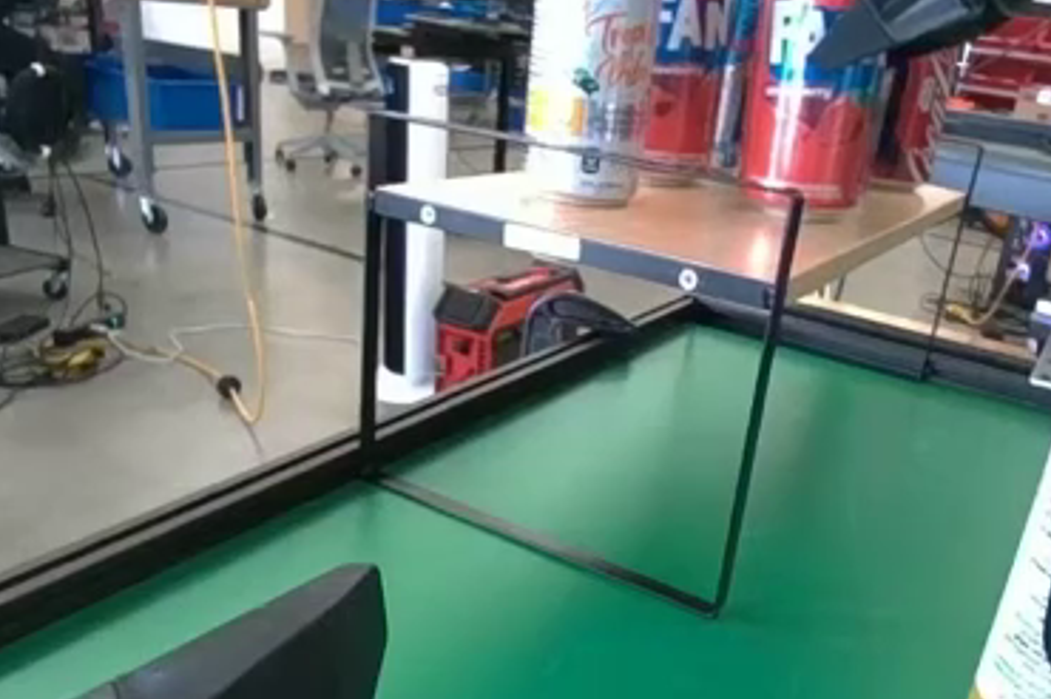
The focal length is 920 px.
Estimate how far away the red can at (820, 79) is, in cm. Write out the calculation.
Real size: about 6.5 cm
Endpoints: (754, 72), (880, 87)
Size in the image = sqrt((880 - 754)^2 + (87 - 72)^2) = 127 px
Depth = focal length * real size / size in the image = 920 * 6.5 / 127 = 47.1 cm
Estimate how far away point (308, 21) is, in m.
4.371
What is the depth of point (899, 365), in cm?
74.9
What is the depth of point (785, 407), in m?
0.633
